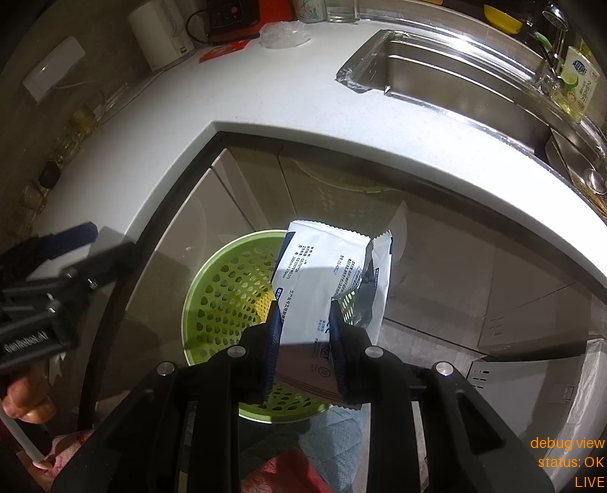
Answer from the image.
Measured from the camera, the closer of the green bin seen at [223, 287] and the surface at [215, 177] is the surface at [215, 177].
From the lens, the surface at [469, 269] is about 285 millimetres away.
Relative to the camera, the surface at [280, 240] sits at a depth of 340 millimetres.
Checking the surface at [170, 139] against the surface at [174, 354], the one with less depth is the surface at [170, 139].
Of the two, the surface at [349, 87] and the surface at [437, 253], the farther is the surface at [437, 253].
